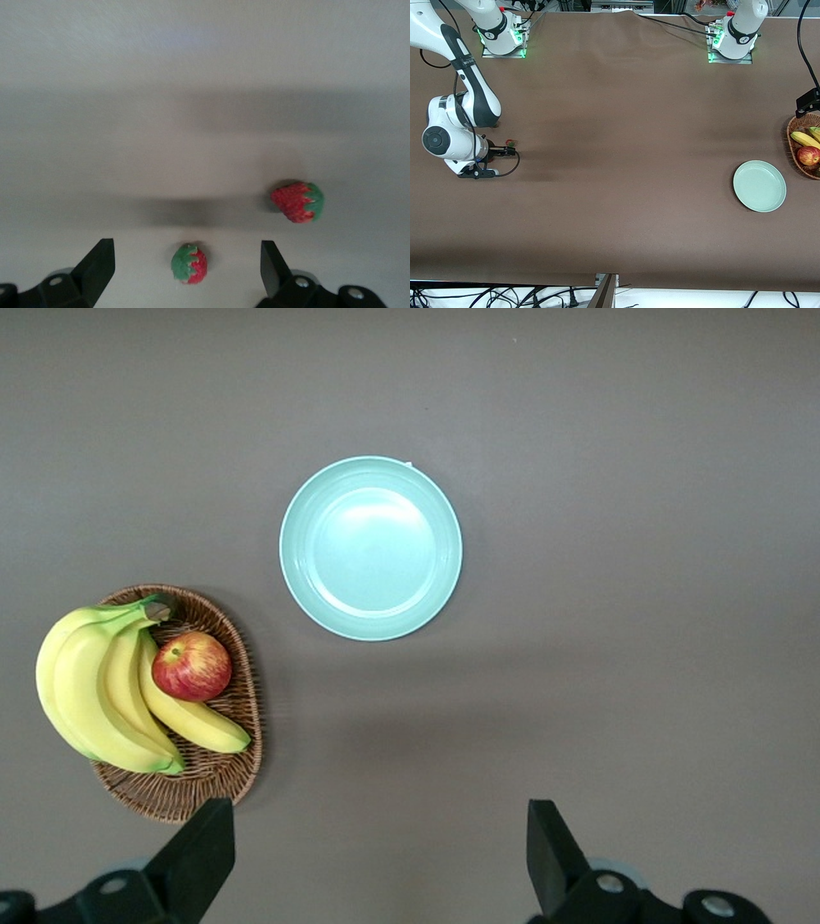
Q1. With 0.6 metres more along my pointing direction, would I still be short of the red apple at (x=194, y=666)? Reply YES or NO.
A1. NO

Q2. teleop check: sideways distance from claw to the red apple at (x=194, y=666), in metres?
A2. 0.221 metres left

